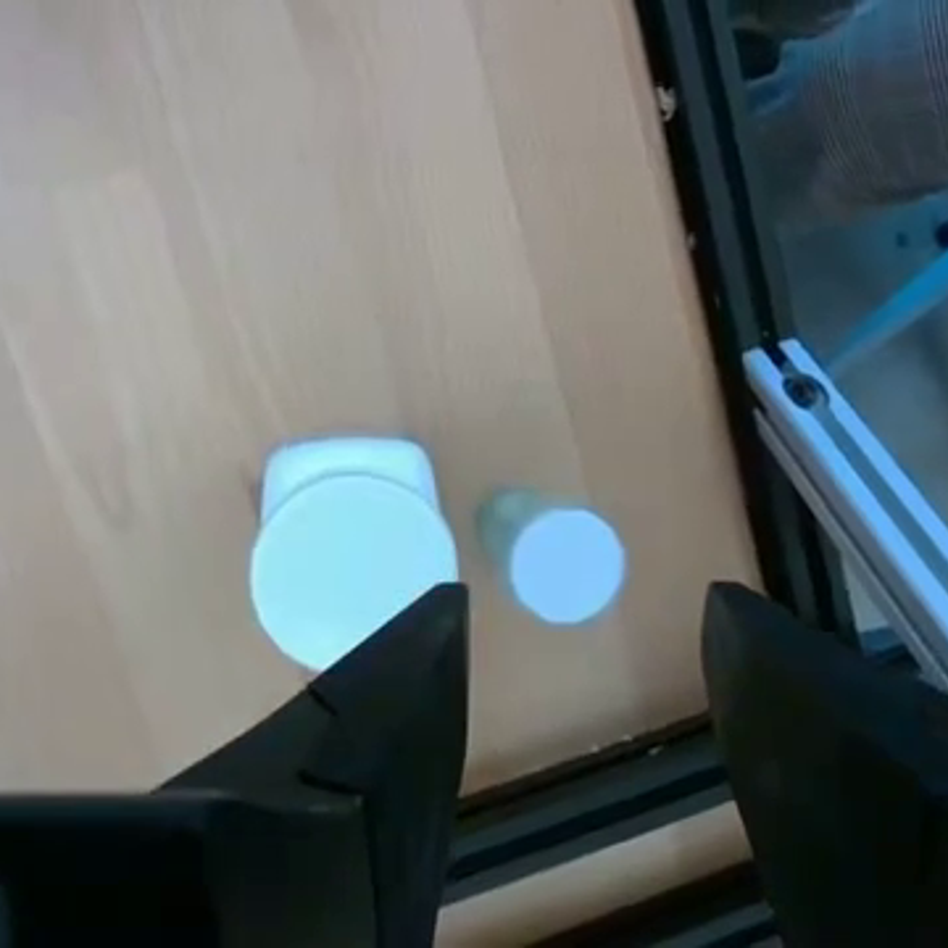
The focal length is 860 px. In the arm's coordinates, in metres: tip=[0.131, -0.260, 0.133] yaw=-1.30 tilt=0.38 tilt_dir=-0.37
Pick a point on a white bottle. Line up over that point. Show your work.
White bottle: at (356, 551)
Where the gripper would land: (428, 524)
Gap right in the picture ≈ -0.025 m
Gap up in the picture ≈ 0.003 m
Picture right, in the arm's axes = (cos(yaw), sin(yaw)) = (cos(-1.30), sin(-1.30)) = (0.267, -0.964)
Picture up, in the arm's axes = (-sin(yaw), cos(yaw)) = (0.964, 0.267)
Move = gap right × picture right + gap up × picture up = -0.025 × (0.267, -0.964) + 0.003 × (0.964, 0.267) = (-0.004, 0.025) m
Goal = tip + move = (0.131, -0.260) + (-0.004, 0.025) = (0.127, -0.235) m
Distance to move = √((-0.004)² + 0.025²) = 0.025 m
Lined up before moving (within 0.02 m)? 0.025 ≥ 0.02, so no
